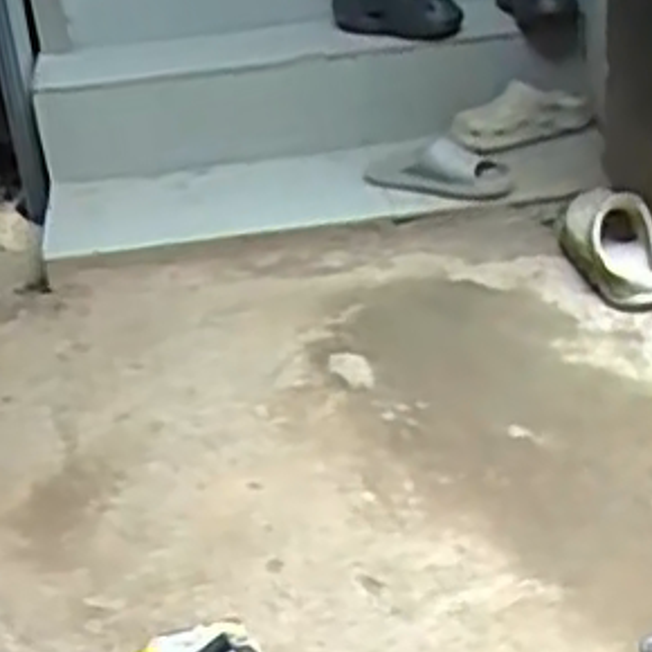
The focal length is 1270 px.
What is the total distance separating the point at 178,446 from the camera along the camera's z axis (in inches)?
68.09

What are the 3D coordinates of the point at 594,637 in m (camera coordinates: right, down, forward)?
(0.300, 0.348, 1.382)

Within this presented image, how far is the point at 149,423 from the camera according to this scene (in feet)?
5.83

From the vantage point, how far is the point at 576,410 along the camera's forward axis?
178.0 cm

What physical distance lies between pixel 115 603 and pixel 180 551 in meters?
0.12

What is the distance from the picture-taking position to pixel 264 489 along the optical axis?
64.76 inches

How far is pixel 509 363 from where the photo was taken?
6.171 feet

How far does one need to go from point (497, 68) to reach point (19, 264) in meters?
0.99

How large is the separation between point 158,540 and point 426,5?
4.315 ft

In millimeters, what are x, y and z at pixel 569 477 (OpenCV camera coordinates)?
(318, 198, 1630)

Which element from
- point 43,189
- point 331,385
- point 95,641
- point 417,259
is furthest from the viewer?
point 43,189

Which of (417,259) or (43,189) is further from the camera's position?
(43,189)

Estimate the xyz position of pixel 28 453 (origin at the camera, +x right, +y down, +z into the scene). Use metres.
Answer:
(-0.412, 0.177, 1.772)

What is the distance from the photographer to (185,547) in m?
1.53

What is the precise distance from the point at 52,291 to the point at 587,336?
0.85m

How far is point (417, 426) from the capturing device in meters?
1.73

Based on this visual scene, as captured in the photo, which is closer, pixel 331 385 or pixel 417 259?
pixel 331 385

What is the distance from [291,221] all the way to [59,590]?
0.90 meters

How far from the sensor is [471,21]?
2753 millimetres

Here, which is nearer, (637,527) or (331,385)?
(637,527)

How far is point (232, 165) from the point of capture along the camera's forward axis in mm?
2444

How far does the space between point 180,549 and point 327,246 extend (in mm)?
756

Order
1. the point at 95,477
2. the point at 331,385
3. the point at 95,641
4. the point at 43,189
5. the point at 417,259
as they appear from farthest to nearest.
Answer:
the point at 43,189 > the point at 417,259 > the point at 331,385 > the point at 95,477 > the point at 95,641
